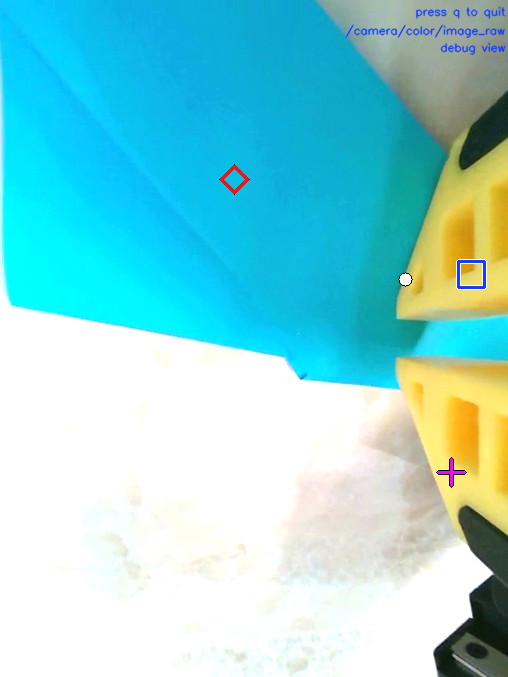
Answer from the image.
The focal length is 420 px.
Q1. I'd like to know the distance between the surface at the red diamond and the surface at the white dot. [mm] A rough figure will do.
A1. About 39 millimetres.

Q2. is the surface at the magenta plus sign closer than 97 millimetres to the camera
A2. Yes.

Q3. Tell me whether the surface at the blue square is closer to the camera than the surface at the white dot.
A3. Yes.

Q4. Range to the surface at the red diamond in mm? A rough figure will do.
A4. About 70 millimetres.

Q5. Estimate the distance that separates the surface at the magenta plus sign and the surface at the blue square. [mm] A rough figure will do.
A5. About 31 millimetres.

